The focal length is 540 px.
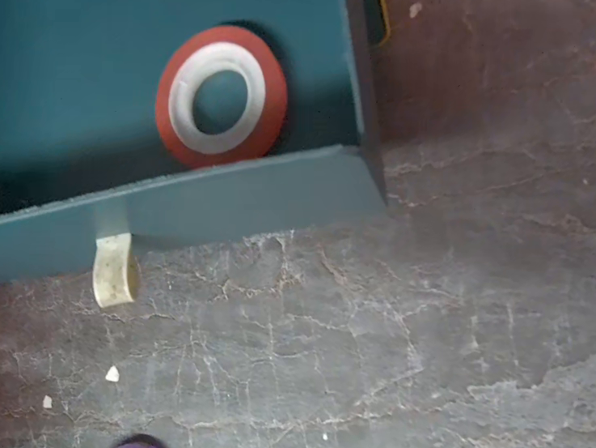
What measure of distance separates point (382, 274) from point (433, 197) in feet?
0.14

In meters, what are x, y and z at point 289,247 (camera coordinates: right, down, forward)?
(-0.006, 0.013, 0.285)

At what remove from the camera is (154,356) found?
0.963ft

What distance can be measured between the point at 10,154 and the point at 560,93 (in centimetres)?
25.0

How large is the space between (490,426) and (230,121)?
167 mm

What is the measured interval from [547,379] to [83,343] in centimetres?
24.4

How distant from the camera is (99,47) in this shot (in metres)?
0.24

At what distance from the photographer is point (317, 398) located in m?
0.27

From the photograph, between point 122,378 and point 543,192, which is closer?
point 543,192

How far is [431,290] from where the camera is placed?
0.26 m

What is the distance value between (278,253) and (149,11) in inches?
4.76

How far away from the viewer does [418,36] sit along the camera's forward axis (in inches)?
11.39

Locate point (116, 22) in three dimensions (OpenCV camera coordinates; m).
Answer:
(-0.078, -0.078, 0.238)

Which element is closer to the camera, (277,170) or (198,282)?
(277,170)

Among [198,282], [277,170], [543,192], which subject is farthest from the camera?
[198,282]

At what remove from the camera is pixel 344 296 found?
27.2 centimetres

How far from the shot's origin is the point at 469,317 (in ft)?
0.84

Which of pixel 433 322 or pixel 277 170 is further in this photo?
pixel 433 322

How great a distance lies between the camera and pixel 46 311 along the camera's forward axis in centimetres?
31.9

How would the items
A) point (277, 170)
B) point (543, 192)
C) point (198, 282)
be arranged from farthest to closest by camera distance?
point (198, 282) → point (543, 192) → point (277, 170)

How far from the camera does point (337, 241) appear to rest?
0.28 meters

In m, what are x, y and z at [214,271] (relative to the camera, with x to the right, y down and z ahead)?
(-0.046, 0.025, 0.293)

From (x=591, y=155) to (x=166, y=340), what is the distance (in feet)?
0.73
